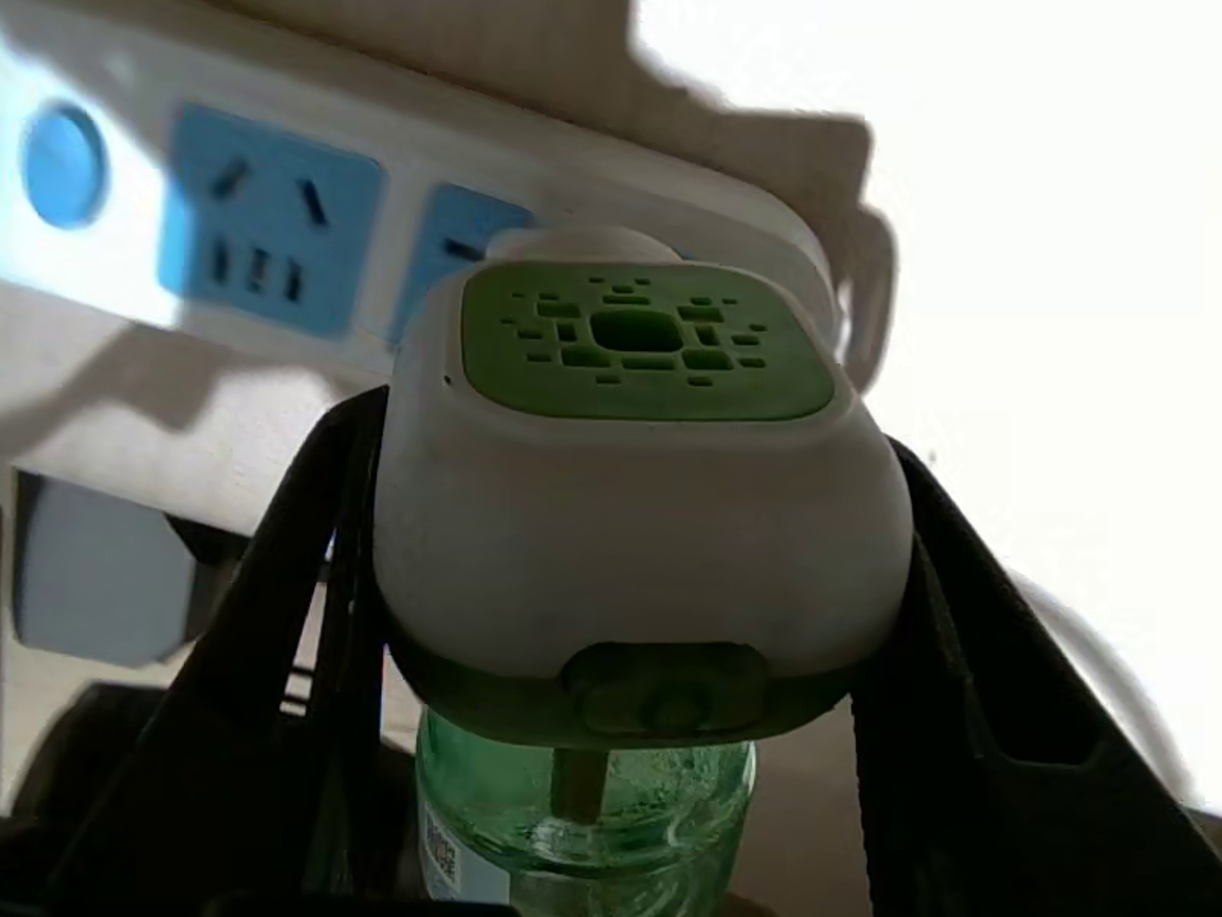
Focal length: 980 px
1. Give your best guess for how wide the round blue button is. Report lengths in millimetres.
Maybe 16 mm.
2. Give me the range from the camera to the round blue button. Report lengths in millimetres.
Estimated at 171 mm.
